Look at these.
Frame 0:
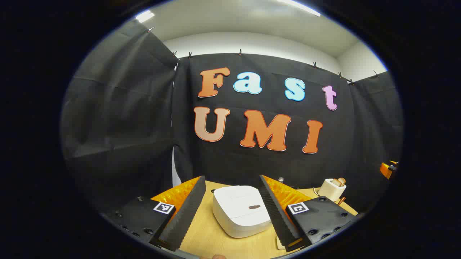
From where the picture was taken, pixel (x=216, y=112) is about 85.6 cm away.
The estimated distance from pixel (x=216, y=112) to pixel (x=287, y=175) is 79.8 cm.
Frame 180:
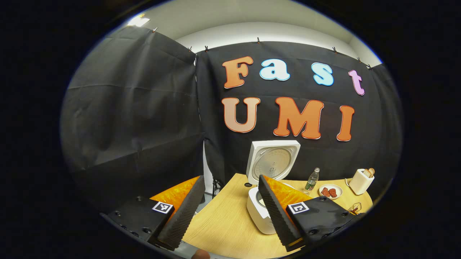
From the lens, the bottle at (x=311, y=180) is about 47.2 cm away.
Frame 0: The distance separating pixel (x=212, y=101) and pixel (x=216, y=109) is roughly 9.2 cm.
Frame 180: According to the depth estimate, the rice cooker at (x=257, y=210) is 31.0 cm from the camera.
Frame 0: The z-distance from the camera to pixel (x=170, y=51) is 78.6 cm.
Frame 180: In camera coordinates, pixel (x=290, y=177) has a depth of 71.8 cm.
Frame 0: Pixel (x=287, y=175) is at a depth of 77.3 cm.
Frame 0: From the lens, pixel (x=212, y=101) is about 88.0 cm away.
